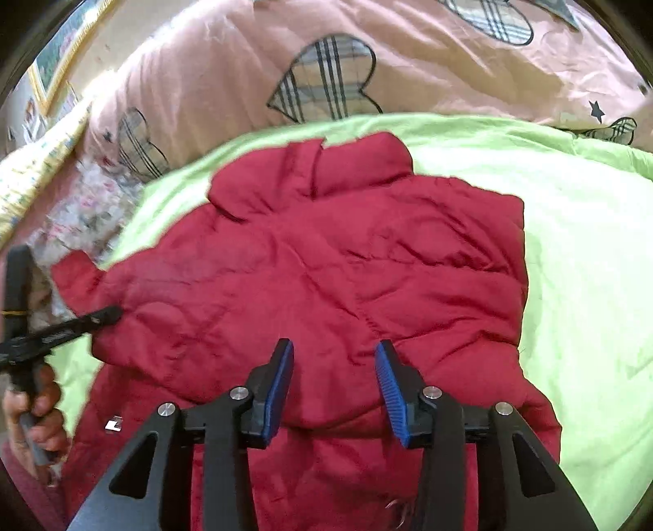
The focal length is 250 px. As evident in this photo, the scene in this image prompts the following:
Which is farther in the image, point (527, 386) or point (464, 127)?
point (464, 127)

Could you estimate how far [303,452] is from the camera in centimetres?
12.7

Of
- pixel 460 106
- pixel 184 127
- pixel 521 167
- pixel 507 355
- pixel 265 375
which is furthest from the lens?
pixel 184 127

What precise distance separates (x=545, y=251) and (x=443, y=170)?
15.6 centimetres

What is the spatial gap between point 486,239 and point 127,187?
73.5cm

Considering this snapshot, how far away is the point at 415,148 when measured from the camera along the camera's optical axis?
306 mm

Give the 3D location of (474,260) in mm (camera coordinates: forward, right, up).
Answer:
(153, 98, 13)

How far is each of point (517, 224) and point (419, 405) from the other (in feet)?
0.540

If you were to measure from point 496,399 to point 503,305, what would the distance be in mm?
60

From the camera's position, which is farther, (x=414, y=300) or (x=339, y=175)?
(x=339, y=175)

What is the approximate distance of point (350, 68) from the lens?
0.270 metres

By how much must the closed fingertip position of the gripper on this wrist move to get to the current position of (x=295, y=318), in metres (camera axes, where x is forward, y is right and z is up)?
(0.035, -0.024, 0.010)

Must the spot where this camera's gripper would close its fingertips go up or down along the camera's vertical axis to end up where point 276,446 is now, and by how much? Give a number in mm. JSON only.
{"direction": "down", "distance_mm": 66}

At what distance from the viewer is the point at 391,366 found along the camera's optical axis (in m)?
0.095

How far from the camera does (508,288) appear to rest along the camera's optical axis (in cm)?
13.4

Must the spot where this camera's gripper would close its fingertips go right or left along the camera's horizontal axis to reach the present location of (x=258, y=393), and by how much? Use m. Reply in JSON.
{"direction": "left", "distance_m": 0.026}

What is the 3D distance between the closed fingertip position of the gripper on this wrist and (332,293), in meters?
0.050

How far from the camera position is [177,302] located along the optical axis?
0.193m

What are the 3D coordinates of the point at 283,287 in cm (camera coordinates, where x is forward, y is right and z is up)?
(18.5, -3.5, -0.6)

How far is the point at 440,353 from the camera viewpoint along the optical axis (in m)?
0.125

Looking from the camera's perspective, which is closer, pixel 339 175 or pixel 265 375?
pixel 265 375

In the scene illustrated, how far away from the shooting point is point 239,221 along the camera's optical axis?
0.281m

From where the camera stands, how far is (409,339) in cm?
14.1

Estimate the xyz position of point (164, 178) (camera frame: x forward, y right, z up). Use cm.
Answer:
(45.8, -38.5, 23.3)

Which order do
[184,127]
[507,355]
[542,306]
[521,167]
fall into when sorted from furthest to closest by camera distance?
1. [184,127]
2. [521,167]
3. [542,306]
4. [507,355]

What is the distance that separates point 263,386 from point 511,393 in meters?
0.121

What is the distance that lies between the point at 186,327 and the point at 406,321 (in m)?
0.166
